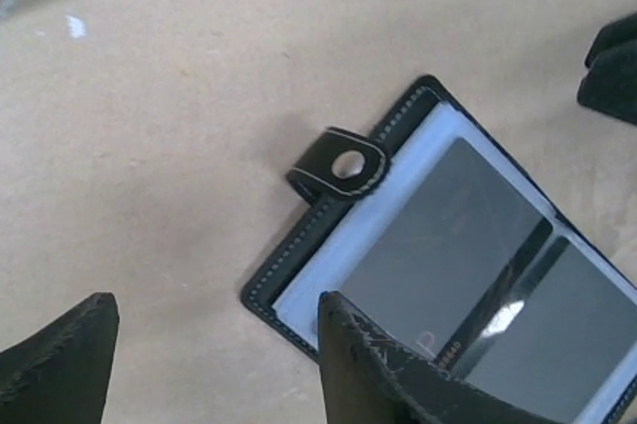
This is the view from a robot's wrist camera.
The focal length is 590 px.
Q: find the forward offset of the wallet located at (433, 235) from the fingertips along the gripper's pointing direction
[cm]
A: 5.0
Q: Would the hand remain short of the card holder located at (342, 170) following a 7 cm forward move along its axis? (yes/no)
A: no
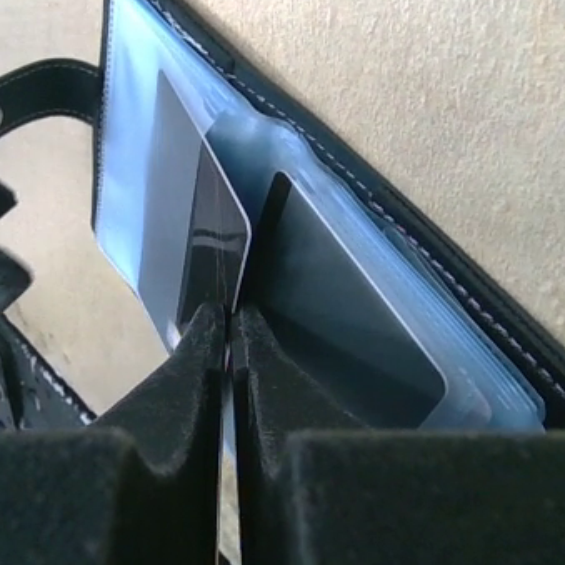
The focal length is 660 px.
Q: find the forward offset of the card holder located at (62, 87) from the fingertips along the gripper's pointing direction
[cm]
A: 7.6
